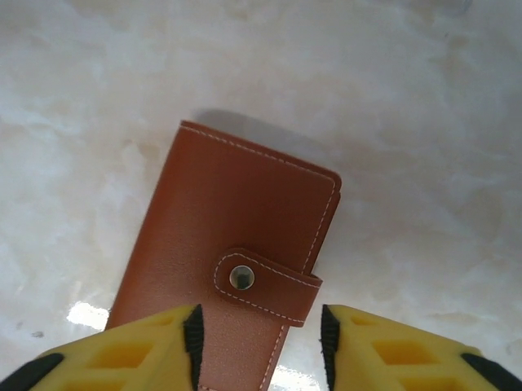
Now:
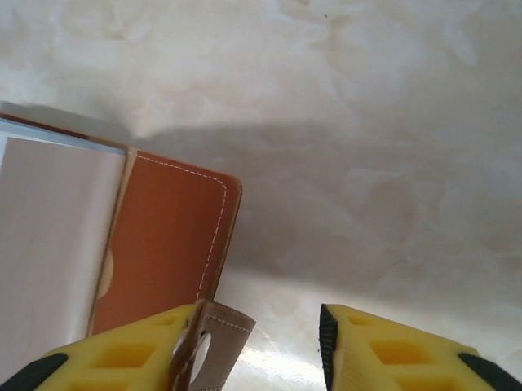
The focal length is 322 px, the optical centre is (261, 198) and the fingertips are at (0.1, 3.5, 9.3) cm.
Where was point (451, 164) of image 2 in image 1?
out of view
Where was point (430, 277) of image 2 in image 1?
[511, 271]
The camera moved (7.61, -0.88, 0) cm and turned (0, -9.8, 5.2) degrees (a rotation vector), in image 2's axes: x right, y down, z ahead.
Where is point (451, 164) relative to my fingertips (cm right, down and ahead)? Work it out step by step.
Same point in image 1: out of view, so can't triangulate
Depth by eye ≈ 12.4 cm
Right of the camera = (x − centre x) × depth / focal length = (451 − 261) × 12.4 / 322 = 7.3 cm
Down from the camera = (y − centre y) × depth / focal length = (164 − 198) × 12.4 / 322 = -1.3 cm
Offset = (right, down, depth) − fingertips = (7.3, -1.3, 12.4) − (0.1, 3.5, 9.3) = (7.2, -4.8, 3.1) cm
Between the fingers? no
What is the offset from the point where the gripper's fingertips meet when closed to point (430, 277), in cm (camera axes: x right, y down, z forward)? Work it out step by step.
Same point in image 1: (511, 271)
Lens distortion: small
Without the rotation = (511, 271) rotated by (0, 9.8, -5.2) degrees = (621, 254)
Parallax in x = 621 − 430 = 191 px
Pixels from centre = 621 − 261 = 360 px
Depth = (focal length × move right − pixels from centre × move ahead) / parallax = (322 × 7.61 − 360 × 0) / 191 = (2450.42 − 0) / 191 = 2450.42 / 191 = 12.8 cm
Right of the camera = (x − centre x) × depth / focal length = (430 − 261) × 12.8 / 322 = 6.7 cm
Down from the camera = (y − centre y) × depth / focal length = (277 − 198) × 12.8 / 322 = 3.1 cm
Offset = (right, down, depth) − fingertips = (6.7, 3.1, 12.8) − (0.1, 3.5, 9.3) = (6.6, -0.4, 3.5) cm
Between the fingers? no
